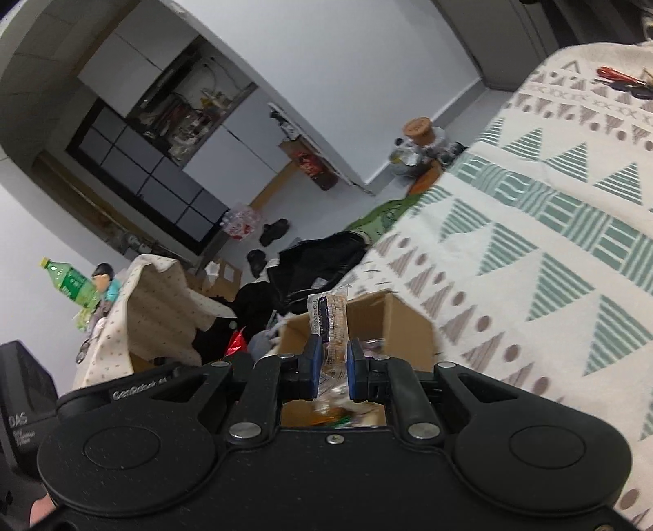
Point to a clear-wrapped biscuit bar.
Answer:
[333, 317]

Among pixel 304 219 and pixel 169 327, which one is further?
pixel 304 219

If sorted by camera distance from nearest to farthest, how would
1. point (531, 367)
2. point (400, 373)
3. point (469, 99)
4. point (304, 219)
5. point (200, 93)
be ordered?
point (400, 373), point (531, 367), point (469, 99), point (304, 219), point (200, 93)

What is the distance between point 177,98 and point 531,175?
278.3cm

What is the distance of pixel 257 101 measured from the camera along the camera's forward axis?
6.574 feet

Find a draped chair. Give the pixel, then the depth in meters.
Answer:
[155, 302], 0.868 meters

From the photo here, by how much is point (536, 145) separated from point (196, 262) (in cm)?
302.9

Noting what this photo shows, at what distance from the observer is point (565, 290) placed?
224mm

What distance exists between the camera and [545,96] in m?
0.34

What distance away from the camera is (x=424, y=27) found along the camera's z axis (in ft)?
3.37

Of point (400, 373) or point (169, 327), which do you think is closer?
point (400, 373)

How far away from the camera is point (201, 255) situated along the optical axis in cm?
285.5

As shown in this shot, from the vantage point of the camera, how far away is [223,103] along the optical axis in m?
1.98

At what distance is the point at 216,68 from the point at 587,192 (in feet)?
9.36

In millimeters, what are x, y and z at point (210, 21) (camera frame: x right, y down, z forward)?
(-473, -940, 797)

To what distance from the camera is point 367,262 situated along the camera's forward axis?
1.430 feet

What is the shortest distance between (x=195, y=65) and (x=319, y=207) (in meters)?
1.88

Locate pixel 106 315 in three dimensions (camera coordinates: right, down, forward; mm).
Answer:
(-479, 97, 504)

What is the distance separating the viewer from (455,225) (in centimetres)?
36.3
